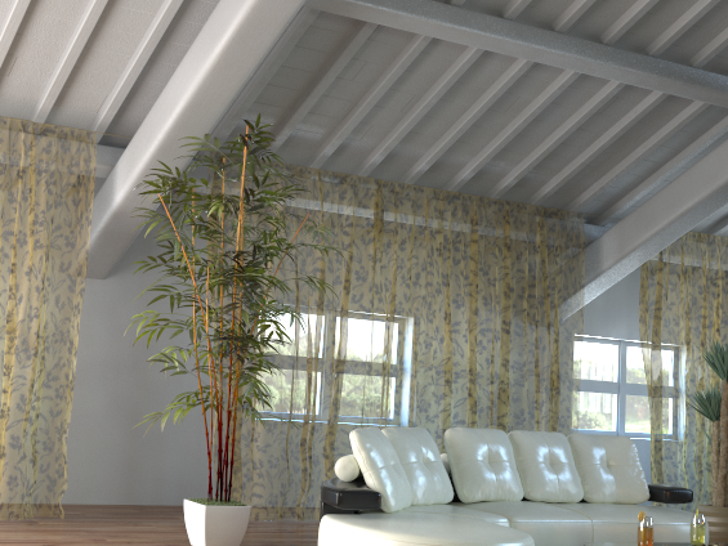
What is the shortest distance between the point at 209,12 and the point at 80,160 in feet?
21.4

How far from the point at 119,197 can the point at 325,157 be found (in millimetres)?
1687

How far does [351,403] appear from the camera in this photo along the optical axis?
13.2 m

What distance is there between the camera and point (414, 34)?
24.7ft

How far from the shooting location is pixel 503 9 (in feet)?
24.5

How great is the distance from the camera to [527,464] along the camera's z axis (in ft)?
22.7

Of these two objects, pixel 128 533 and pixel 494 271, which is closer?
pixel 128 533

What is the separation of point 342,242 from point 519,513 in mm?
6663

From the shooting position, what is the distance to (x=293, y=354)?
40.5 feet

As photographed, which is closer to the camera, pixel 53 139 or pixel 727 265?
pixel 53 139

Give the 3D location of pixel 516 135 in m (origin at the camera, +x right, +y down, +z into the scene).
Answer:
(1.16, -1.05, 8.84)

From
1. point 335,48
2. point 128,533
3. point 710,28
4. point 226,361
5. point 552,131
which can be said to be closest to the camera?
point 128,533

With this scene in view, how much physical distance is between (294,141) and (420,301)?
554cm

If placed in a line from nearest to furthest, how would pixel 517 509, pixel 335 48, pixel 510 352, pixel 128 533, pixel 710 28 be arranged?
pixel 517 509, pixel 128 533, pixel 335 48, pixel 710 28, pixel 510 352

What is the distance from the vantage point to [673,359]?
53.3 ft

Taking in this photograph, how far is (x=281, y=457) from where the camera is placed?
12010 mm

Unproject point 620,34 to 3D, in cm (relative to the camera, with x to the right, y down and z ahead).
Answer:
(173, -162, 785)

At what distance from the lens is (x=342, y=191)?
44.0 ft

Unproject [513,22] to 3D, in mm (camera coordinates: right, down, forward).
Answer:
(967, -1630, 7470)

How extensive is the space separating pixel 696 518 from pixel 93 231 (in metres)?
4.30

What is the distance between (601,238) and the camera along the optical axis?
9936mm

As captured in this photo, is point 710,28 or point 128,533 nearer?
point 128,533

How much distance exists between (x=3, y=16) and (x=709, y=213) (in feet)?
18.6
